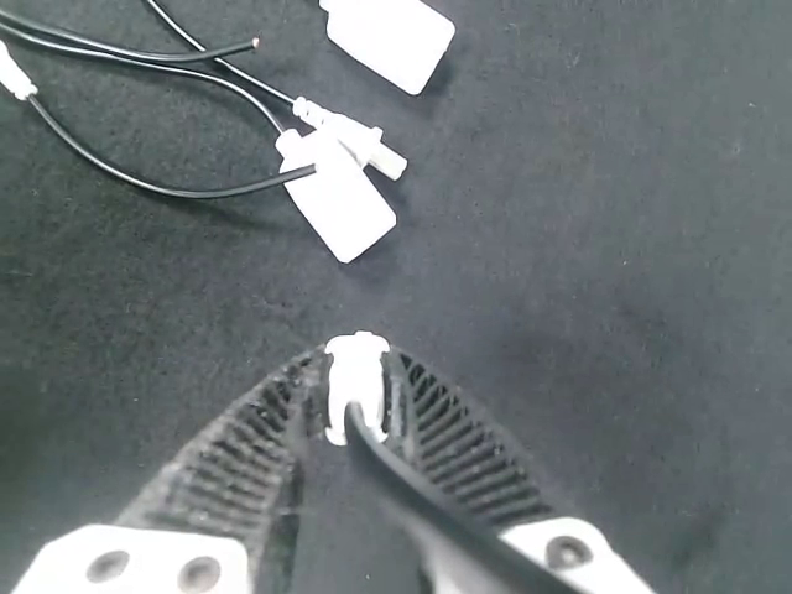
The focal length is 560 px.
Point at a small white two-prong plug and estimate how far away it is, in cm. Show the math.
Pixel: (357, 359)
Opposite edges: (330, 388), (384, 388)
Size in pixels = 384 - 330 = 54 px
Real size ≈ 1.2 cm
Distance from the camera = focal length · real size / size in pixels = 560 · 1.2 / 54 = 12.4 cm
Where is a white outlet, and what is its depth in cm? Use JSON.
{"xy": [340, 212], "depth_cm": 22.4}
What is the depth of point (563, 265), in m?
0.267
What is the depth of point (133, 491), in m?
0.223
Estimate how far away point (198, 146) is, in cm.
23.3
